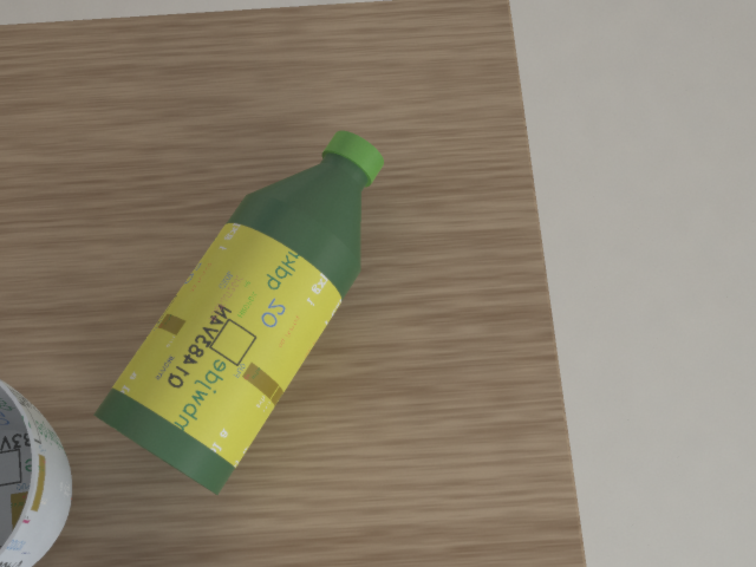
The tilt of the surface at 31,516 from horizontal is 90°.
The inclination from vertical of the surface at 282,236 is 88°.
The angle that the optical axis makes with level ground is 72°.
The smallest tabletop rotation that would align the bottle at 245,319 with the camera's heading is 26°.
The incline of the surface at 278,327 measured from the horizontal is 38°.
